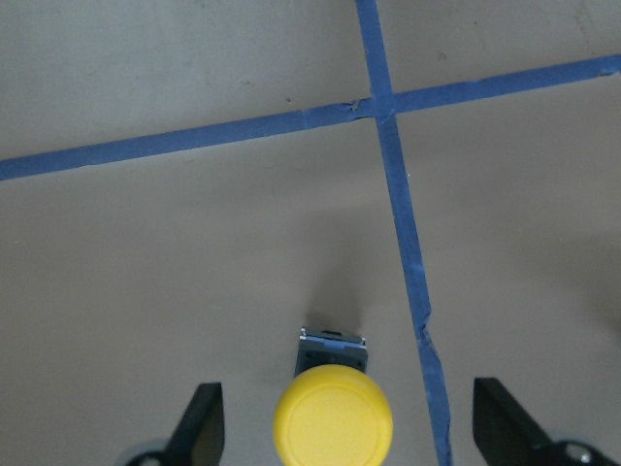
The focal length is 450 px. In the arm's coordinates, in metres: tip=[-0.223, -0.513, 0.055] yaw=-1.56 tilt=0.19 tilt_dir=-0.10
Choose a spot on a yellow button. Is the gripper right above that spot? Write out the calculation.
Yellow button: pixel (333, 417)
Where the gripper would land: (344, 392)
Error right in the picture: about -0.004 m
Error up in the picture: about -0.009 m
Picture right, in the arm's axes = (cos(yaw), sin(yaw)) = (cos(-1.56), sin(-1.56)) = (0.011, -1.000)
Picture up, in the arm's axes = (-sin(yaw), cos(yaw)) = (1.000, 0.011)
Move = error right * picture right + error up * picture up = -0.004 * (0.011, -1.000) + (-0.009) * (1.000, 0.011) = (-0.009, 0.004) m
Goal = tip + move = (-0.223, -0.513) + (-0.009, 0.004) = (-0.232, -0.509) m
Length of the move = sqrt((-0.009)^2 + 0.004^2) = 0.010 m
Lined up (within 0.02 m)? 0.010 < 0.02, so yes
